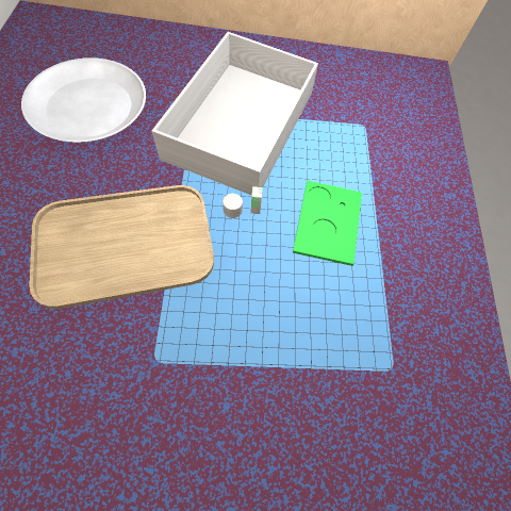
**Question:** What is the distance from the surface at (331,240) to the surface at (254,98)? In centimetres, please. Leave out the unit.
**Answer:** 37.0

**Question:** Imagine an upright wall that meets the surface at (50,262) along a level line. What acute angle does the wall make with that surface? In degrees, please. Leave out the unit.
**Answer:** 90

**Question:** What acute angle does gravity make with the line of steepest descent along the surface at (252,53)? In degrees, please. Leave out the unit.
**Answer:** 0

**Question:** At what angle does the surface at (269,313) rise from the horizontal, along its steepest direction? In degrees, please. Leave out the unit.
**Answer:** 0

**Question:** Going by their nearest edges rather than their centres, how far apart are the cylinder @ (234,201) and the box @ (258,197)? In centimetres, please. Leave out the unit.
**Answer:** 1.5

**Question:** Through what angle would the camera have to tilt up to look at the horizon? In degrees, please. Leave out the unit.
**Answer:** 64

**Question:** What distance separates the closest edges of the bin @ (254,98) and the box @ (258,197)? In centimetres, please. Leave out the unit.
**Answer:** 1.4

